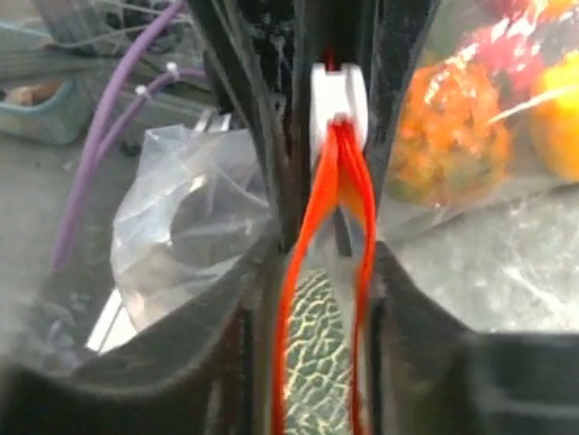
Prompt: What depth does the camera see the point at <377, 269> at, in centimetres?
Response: ~11.8 cm

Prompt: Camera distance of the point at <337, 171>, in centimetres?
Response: ~11.6 cm

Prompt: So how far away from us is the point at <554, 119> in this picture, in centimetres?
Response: ~39.2 cm

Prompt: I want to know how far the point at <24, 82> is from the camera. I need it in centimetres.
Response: ~94.6 cm

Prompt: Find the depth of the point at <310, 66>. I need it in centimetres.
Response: ~10.7 cm

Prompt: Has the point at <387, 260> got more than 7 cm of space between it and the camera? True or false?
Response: true

